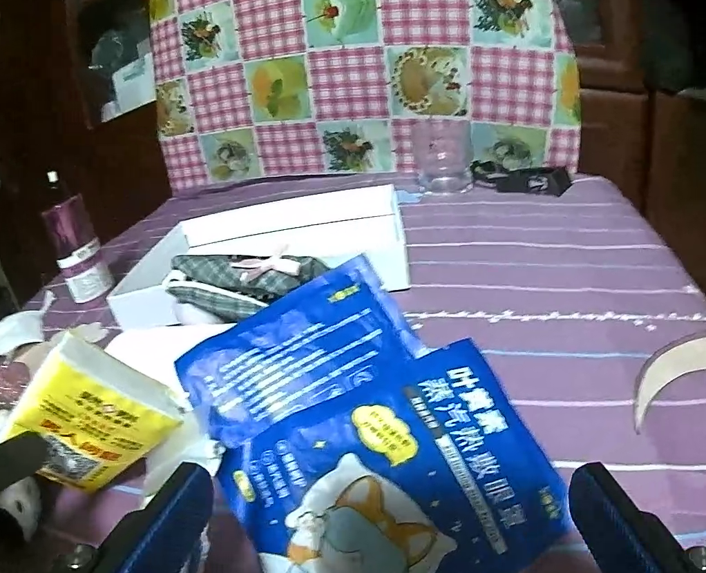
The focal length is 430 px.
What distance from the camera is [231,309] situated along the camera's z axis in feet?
0.785

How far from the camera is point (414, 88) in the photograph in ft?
1.955

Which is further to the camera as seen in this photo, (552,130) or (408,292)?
(552,130)

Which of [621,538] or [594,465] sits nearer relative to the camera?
[621,538]

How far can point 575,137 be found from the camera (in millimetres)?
573

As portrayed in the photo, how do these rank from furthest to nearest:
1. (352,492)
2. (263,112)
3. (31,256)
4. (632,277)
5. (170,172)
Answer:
(31,256) > (170,172) > (263,112) > (632,277) > (352,492)

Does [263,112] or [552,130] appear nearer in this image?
[552,130]

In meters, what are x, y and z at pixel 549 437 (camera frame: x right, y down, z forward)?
(0.097, 0.073, 0.185)

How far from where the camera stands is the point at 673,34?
42.2cm

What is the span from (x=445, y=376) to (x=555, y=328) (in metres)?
0.134

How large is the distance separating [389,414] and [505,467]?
5.1cm

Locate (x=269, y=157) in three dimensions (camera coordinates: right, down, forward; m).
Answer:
(-0.154, -0.241, 0.751)

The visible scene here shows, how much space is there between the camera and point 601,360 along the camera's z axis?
0.739ft

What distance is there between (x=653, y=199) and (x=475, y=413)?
2.068 feet

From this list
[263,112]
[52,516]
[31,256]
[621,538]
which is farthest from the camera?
[31,256]

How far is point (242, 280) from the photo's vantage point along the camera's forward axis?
224mm

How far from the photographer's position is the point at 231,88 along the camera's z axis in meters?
0.681

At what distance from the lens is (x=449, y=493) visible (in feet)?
0.458

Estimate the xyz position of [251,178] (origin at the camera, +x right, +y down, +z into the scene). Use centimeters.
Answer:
(-19.5, -21.0, 78.5)

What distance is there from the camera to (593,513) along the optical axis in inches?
2.99

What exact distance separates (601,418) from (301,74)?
0.644m

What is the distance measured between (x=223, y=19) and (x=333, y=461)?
0.731 meters

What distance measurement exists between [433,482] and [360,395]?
4.4cm
